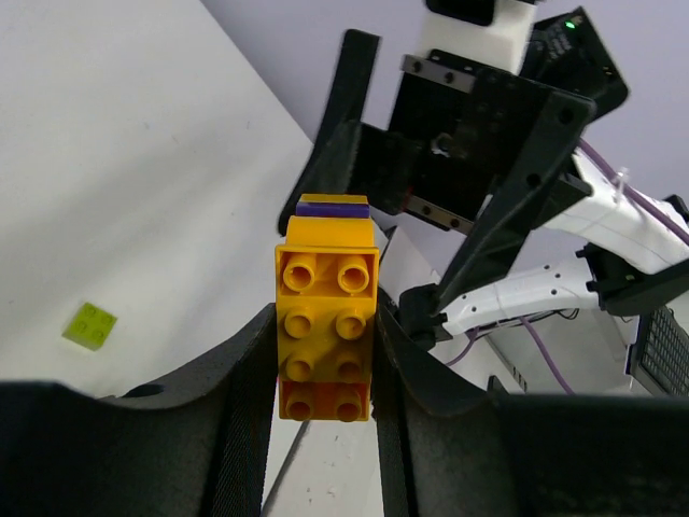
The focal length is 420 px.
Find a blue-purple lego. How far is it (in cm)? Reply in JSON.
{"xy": [348, 210], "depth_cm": 15.4}
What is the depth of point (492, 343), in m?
1.079
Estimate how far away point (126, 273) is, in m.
0.440
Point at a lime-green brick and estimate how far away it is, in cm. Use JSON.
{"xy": [89, 329], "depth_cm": 37.8}
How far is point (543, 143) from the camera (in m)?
0.198
